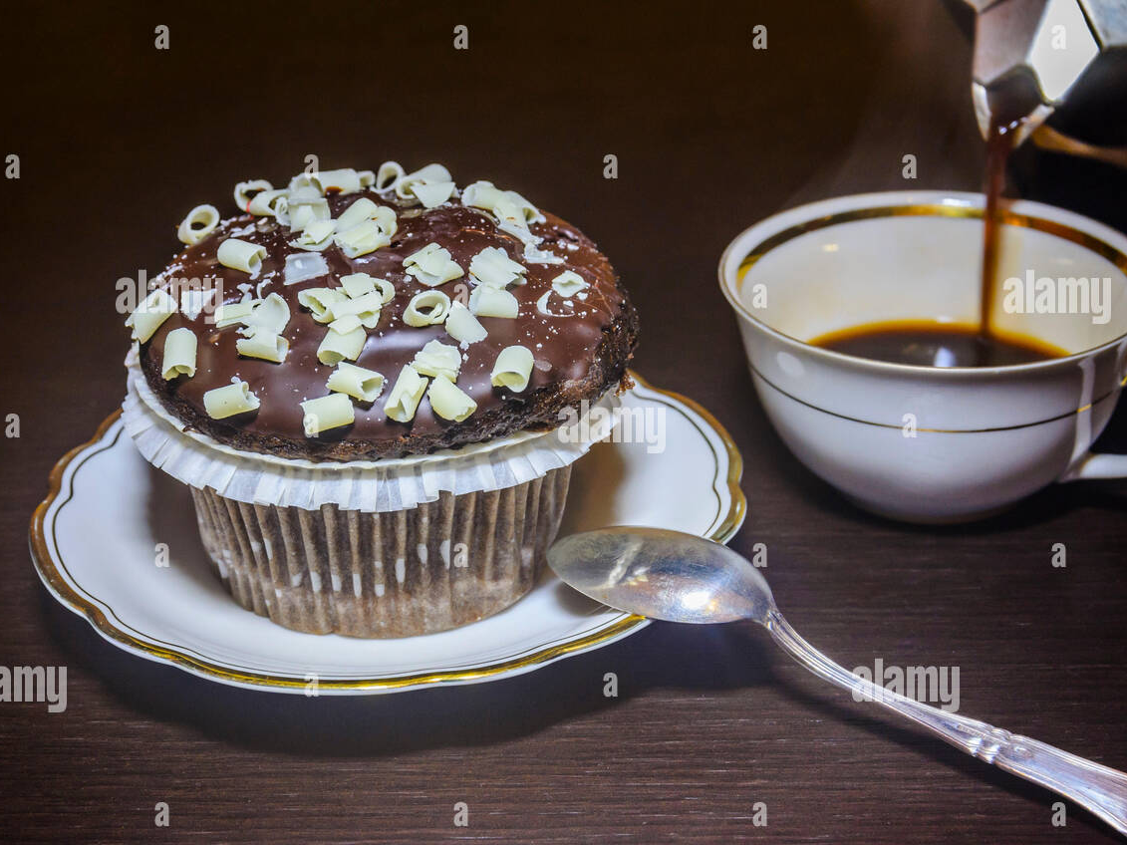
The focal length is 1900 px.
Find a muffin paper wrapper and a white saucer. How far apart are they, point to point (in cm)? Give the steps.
Muffin paper wrapper: at (348, 476), depth ≈ 35.0 cm
White saucer: at (273, 657), depth ≈ 35.7 cm
Gap across the image ≈ 3.7 cm
Depth gap = 35.7 − 35.0 = 0.7 cm
Distance = √(gap across the image² + depth gap²) = √(3.7² + 0.7²) = 3.8 cm
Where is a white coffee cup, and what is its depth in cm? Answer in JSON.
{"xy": [934, 406], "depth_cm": 37.3}
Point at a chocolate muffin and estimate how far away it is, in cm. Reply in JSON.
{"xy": [377, 392], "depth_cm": 34.4}
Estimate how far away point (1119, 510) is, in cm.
40.8
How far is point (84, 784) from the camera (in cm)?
33.6
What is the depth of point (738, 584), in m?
0.36
